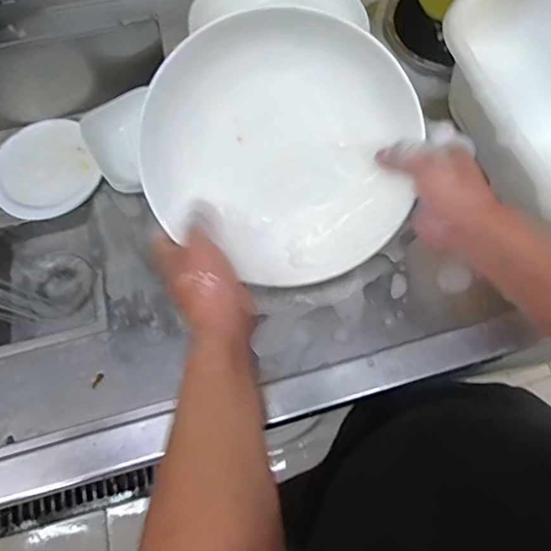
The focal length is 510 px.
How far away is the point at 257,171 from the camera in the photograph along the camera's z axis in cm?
49.8

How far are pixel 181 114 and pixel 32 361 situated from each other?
508 mm

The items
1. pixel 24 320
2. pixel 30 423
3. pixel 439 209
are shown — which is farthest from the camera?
pixel 24 320

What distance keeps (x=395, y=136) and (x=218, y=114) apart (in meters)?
0.165

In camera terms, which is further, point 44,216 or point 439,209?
point 44,216

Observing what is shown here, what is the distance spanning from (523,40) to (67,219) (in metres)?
0.767

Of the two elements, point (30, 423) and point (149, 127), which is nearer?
point (149, 127)

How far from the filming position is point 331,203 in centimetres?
51.4

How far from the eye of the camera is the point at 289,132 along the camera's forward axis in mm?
477

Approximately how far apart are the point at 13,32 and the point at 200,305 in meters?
0.606

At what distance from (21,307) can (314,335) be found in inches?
21.44

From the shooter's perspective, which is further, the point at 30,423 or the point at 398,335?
the point at 30,423

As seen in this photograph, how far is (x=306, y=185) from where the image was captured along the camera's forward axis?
1.665ft

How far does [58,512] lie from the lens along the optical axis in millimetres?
1323

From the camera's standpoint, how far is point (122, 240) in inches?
32.73

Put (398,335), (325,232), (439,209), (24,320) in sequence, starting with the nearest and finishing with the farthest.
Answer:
1. (439,209)
2. (325,232)
3. (398,335)
4. (24,320)

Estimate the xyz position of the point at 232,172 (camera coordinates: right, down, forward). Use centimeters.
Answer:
(-4.1, -10.3, 49.4)

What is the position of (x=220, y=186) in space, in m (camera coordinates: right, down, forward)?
(-0.053, -0.089, 0.498)

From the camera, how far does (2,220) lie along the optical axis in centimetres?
90.1

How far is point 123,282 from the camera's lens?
816mm

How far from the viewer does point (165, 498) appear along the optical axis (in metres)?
0.371

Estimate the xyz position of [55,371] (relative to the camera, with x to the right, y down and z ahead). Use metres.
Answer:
(-0.318, 0.135, 0.789)

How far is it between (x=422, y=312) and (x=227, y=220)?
0.251 meters
